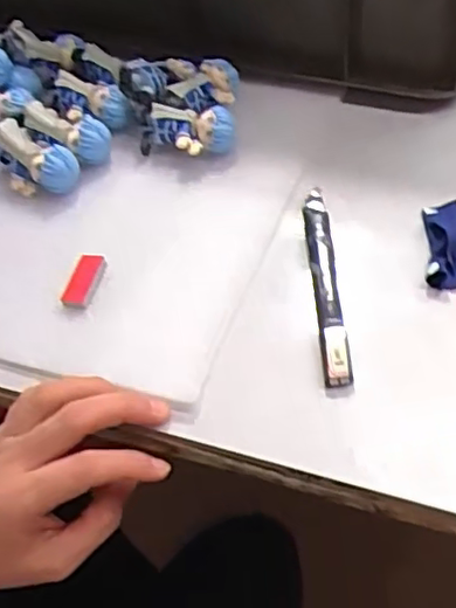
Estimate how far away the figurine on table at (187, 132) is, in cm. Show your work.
Edge pixels: (142, 129), (235, 130)
True span ≈ 6.0 cm
Span in pixels = √((235 − 142)² + (130 − 129)²) = 93 px
Focal length ≈ 710 px
Depth = focal length × true span / span in pixels = 710 × 6.0 / 93 = 45.8 cm
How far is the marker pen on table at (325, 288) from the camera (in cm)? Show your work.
Edge pixels: (312, 188), (339, 387)
True span ≈ 11.3 cm
Span in pixels = √((339 − 312)² + (387 − 188)²) = 201 px
Depth = focal length × true span / span in pixels = 710 × 11.3 / 201 = 39.9 cm
